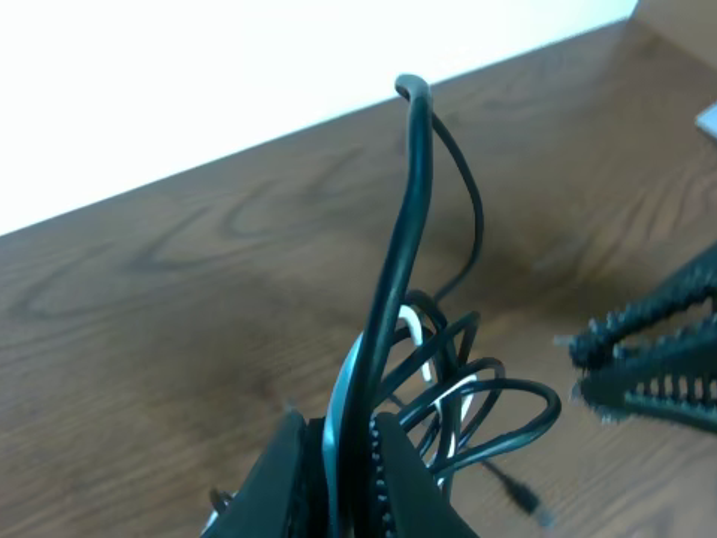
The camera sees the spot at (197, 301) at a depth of 45 cm.
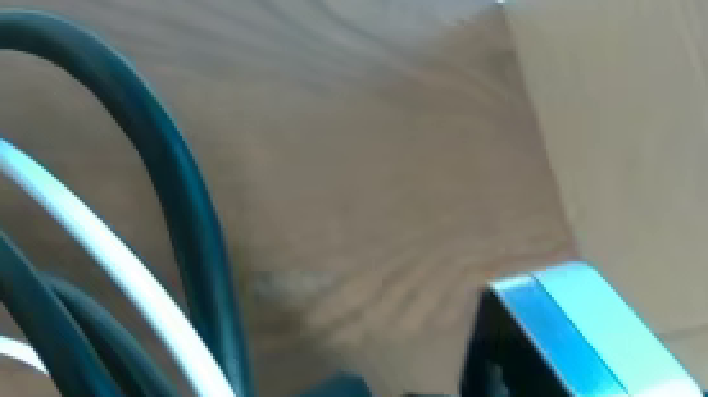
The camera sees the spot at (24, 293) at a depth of 8 cm.
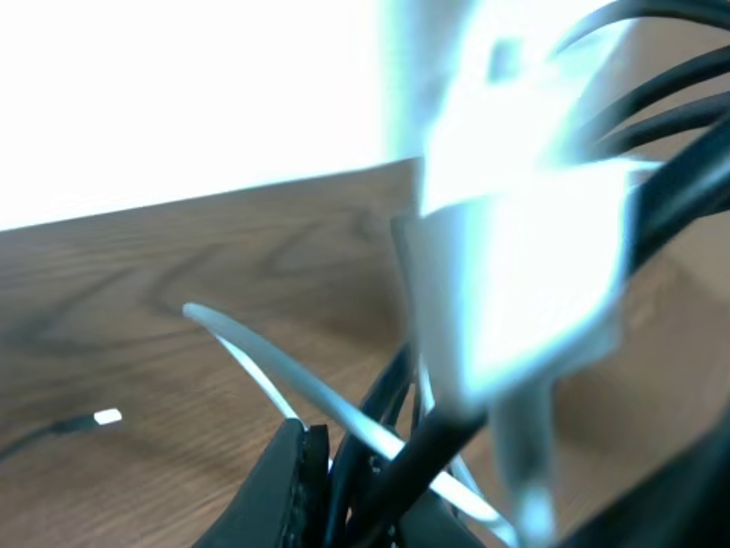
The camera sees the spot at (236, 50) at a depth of 39 cm.
